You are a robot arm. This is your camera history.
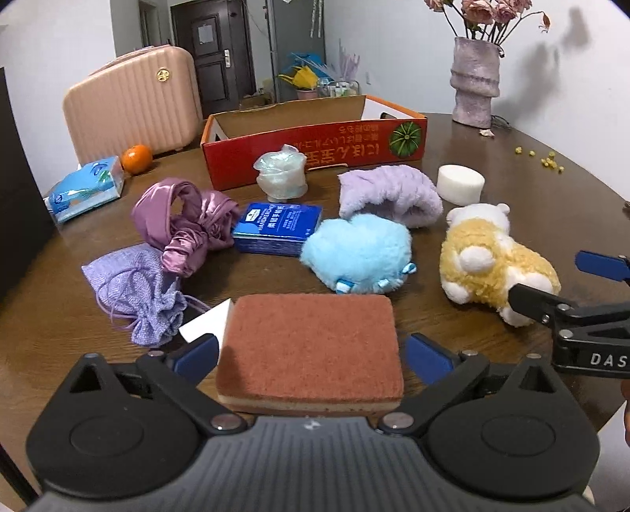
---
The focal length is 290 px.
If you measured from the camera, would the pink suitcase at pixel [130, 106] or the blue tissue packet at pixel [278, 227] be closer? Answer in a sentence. The blue tissue packet is nearer.
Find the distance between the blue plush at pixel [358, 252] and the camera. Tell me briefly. 20.7 centimetres from the camera.
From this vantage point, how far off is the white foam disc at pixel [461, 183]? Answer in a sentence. That's 30.4 centimetres.
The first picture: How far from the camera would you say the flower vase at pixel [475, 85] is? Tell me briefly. About 53.9 centimetres.
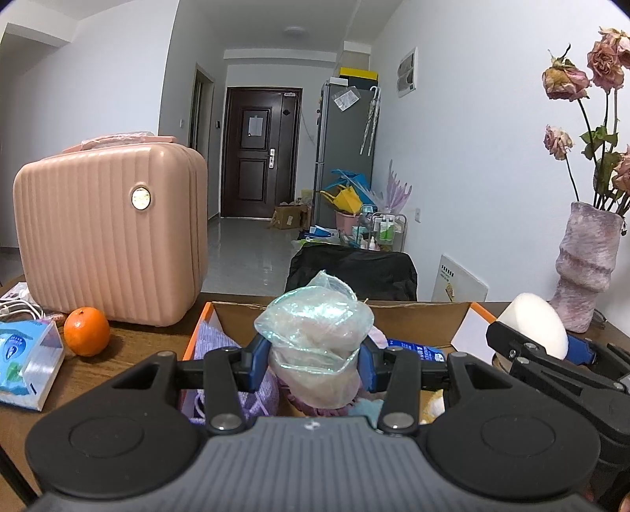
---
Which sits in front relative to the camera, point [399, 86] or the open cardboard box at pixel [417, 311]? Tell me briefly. The open cardboard box at pixel [417, 311], I think.
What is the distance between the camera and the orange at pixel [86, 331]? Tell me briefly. 25.6 centimetres from the camera.
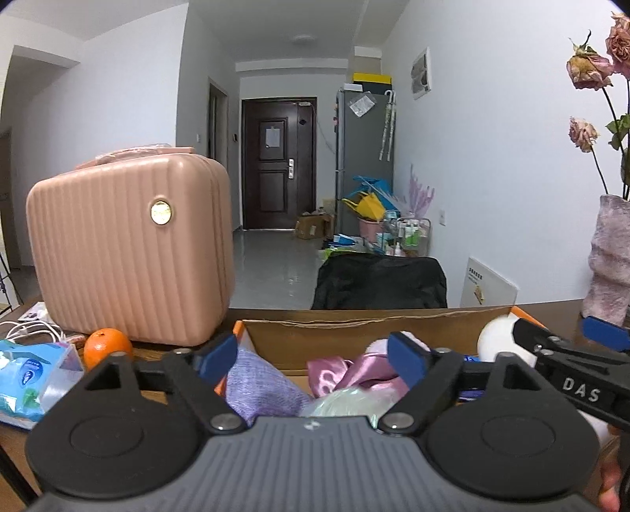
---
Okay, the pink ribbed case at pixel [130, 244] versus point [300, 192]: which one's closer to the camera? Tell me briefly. Looks like the pink ribbed case at pixel [130, 244].
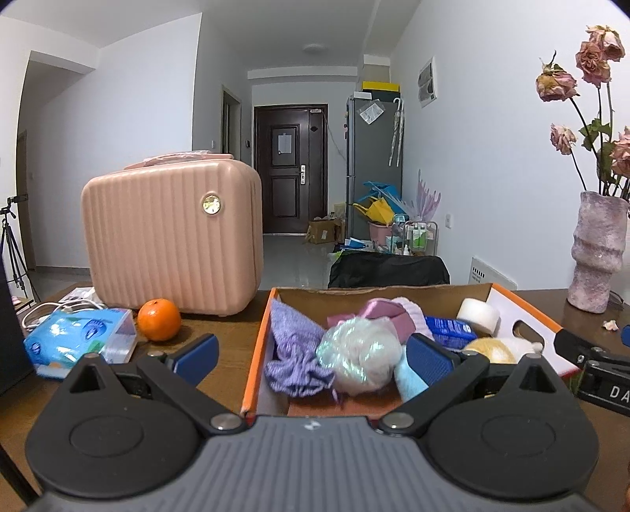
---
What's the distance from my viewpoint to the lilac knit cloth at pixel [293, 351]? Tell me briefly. 23.5 centimetres from the camera.
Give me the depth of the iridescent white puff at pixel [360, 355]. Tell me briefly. Looks like 21.0 centimetres.
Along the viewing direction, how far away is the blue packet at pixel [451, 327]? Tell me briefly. Estimated at 34.6 centimetres.
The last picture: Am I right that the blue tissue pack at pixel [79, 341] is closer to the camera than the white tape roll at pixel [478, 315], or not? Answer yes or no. Yes.
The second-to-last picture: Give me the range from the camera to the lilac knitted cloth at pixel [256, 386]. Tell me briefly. Somewhere near 18.2 centimetres.
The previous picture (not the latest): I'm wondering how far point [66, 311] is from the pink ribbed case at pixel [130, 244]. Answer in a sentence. My estimate is 17.5 centimetres.
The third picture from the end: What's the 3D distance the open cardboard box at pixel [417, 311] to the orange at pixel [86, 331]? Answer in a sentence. I'd say 39.3 centimetres.
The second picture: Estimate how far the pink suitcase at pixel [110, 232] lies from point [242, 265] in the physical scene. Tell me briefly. About 250.6 centimetres, straight-line.
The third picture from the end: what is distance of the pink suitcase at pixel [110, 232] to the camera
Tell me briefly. Roughly 28.7 centimetres from the viewpoint.
